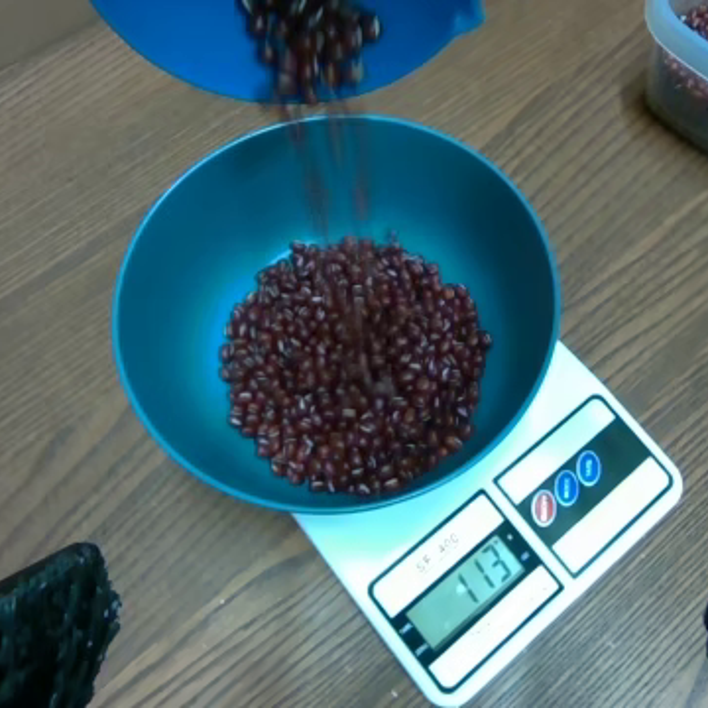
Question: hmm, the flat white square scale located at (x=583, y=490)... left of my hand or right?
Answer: Going by the photo, right.

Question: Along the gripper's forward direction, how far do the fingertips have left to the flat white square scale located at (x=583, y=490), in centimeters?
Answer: 16 centimeters.

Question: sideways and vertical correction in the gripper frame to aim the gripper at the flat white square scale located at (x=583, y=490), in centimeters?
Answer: The sideways and vertical offset from the gripper's axis to the flat white square scale located at (x=583, y=490) is 7 centimeters right and 11 centimeters down.

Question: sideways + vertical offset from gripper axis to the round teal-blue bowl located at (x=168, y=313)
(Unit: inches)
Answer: To line the gripper up with the round teal-blue bowl located at (x=168, y=313) in its own frame, it should move 4 inches left and 1 inch down.

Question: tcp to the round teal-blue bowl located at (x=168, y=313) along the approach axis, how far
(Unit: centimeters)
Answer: 17 centimeters ahead.

